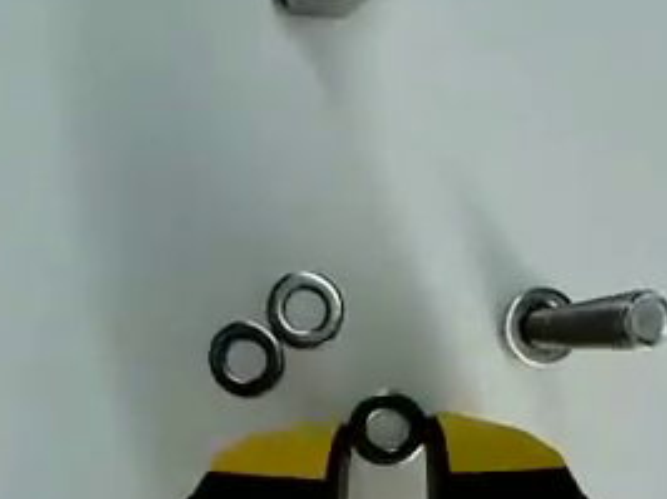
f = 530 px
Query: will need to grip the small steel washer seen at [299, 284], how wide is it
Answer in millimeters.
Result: 19 mm
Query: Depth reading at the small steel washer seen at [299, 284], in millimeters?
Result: 132 mm
